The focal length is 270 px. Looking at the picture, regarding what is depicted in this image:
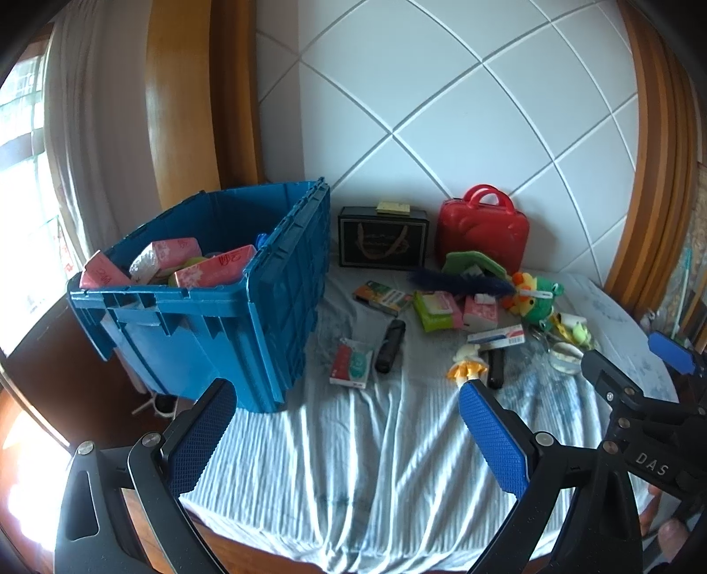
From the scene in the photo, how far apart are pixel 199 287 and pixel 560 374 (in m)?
0.736

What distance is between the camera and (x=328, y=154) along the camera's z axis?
0.814m

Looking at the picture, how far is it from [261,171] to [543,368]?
3.271 feet

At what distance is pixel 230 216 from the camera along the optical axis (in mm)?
777

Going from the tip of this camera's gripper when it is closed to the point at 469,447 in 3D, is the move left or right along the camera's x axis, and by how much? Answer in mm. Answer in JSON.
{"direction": "right", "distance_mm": 207}

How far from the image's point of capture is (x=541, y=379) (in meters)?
0.486

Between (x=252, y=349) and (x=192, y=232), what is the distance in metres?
0.534

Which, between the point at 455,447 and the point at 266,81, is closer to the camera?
the point at 455,447

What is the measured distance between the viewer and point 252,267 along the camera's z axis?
0.269 m

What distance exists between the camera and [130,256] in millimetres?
442

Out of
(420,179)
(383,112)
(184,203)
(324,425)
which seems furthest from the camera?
(420,179)

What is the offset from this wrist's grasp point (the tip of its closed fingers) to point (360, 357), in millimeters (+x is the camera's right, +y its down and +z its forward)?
(25, 79, 418)

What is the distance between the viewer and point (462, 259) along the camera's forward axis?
71.2 cm

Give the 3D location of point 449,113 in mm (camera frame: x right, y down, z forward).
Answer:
(321, -599, 674)

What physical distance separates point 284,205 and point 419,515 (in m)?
0.806

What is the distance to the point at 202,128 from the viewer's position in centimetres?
64.5

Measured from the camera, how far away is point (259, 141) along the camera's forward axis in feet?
2.470

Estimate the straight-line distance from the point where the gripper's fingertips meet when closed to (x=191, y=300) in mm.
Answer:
220

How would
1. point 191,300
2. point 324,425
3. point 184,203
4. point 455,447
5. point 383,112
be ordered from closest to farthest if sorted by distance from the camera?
point 191,300 → point 455,447 → point 324,425 → point 184,203 → point 383,112

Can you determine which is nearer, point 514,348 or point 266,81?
point 514,348

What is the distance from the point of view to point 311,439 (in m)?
0.421

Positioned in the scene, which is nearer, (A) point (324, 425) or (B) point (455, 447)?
(B) point (455, 447)

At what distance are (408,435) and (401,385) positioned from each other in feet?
0.354

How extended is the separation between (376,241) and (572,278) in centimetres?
83.8

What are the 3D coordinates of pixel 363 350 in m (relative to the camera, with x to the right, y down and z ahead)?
(0.032, 0.102, 0.565)

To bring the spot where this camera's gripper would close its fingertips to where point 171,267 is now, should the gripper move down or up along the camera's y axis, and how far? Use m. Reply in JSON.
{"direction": "up", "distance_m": 0.090}

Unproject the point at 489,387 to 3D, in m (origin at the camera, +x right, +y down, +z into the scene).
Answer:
(0.288, 0.175, 0.488)
